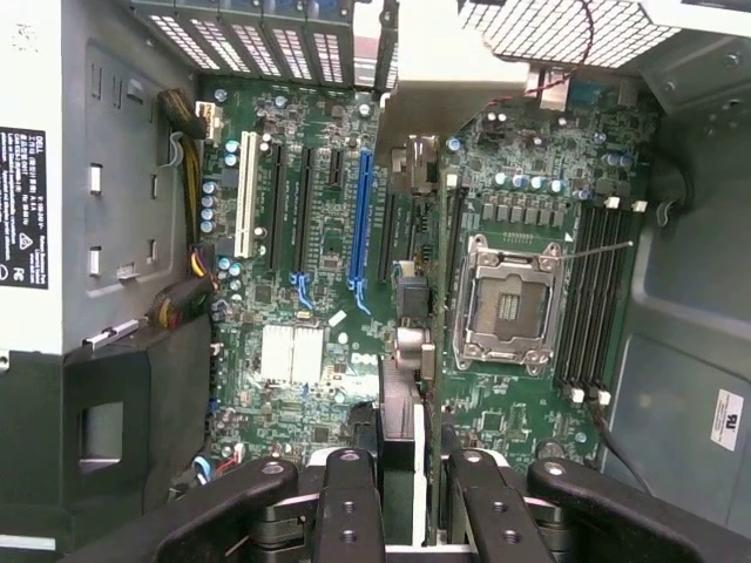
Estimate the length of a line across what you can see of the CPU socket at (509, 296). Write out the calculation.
True span ≈ 8.4 cm
Endpoints: (502, 361), (514, 251)
Span in the image = √((514 - 502)² + (361 - 251)²) = 111 px
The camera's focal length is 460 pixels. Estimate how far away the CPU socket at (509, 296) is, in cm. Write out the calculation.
Depth = focal length × true span / span in the image = 460 × 8.4 / 111 = 34.8 cm
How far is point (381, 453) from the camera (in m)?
0.115
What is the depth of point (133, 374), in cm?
22.3
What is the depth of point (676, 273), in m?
0.304
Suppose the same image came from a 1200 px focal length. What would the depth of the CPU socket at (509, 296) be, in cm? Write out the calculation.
Depth = focal length × true span / span in the image = 1200 × 8.4 / 111 = 90.8 cm
